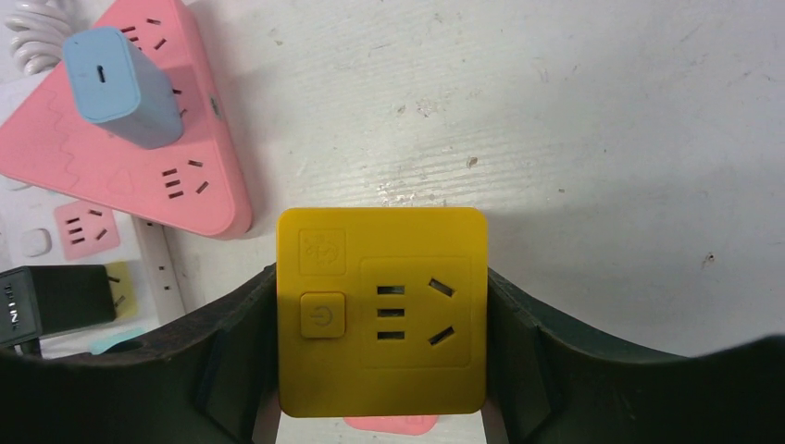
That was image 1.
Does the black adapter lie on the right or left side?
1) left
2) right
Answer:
1)
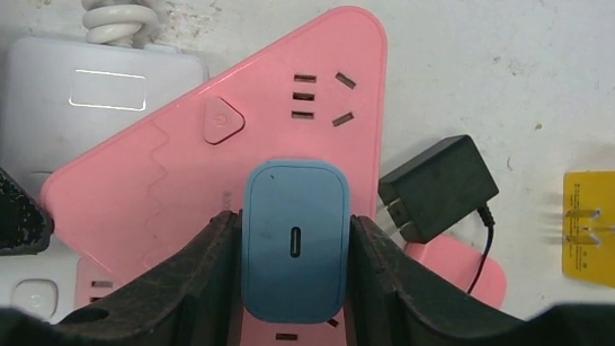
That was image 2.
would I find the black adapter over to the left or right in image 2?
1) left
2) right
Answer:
2)
